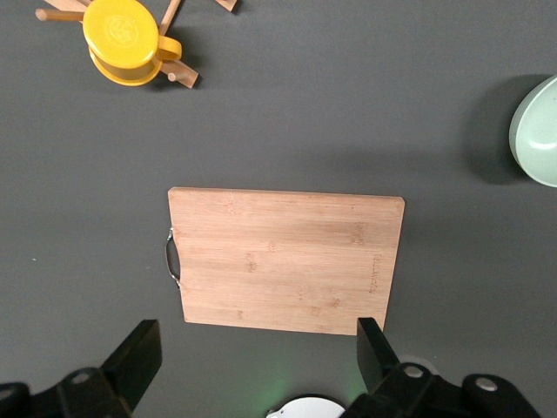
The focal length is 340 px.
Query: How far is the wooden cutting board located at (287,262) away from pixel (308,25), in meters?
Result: About 0.315 meters
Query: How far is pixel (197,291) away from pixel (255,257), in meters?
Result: About 0.118 meters
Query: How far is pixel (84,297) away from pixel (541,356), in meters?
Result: About 0.774 meters
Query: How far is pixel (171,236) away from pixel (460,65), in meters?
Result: About 0.453 meters
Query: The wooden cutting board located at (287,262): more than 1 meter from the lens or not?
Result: No
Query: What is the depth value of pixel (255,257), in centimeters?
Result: About 50.6 centimeters
